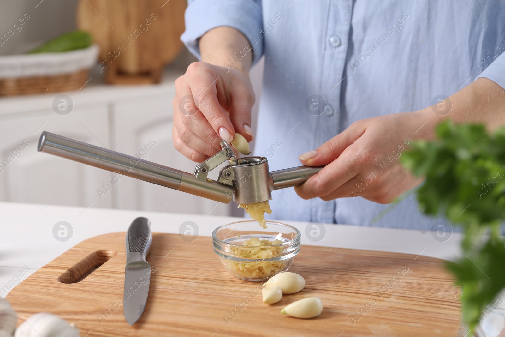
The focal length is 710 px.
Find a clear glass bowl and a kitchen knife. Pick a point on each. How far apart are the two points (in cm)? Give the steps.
Clear glass bowl: at (255, 255), depth ≈ 71.6 cm
Kitchen knife: at (137, 268), depth ≈ 71.6 cm
Gap across the image ≈ 12.1 cm
Depth gap = 71.6 − 71.6 = 0.0 cm
Distance = √(gap across the image² + depth gap²) = √(12.1² + 0.0²) = 12.1 cm
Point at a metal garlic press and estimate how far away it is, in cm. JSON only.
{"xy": [222, 190], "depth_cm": 71.1}
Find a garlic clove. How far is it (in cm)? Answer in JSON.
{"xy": [304, 308], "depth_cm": 64.4}
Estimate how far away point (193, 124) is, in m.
0.748
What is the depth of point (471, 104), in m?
0.746
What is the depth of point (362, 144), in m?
0.723
